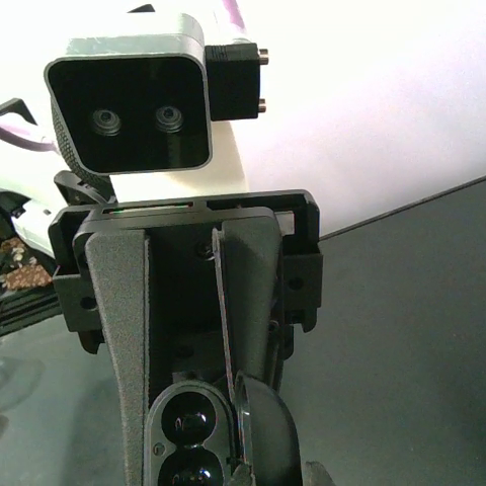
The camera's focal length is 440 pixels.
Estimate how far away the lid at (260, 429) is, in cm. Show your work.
Physical size ~ 1.3 cm
Edges: (239, 432), (294, 425)
Size in the image = sqrt((294 - 239)**2 + (432 - 425)**2) = 55 px
Distance = focal length * physical size / size in the image = 440 * 1.3 / 55 = 10.4 cm
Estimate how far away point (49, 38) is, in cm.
55.2
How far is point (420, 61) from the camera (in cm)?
63.3
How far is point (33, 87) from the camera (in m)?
0.580
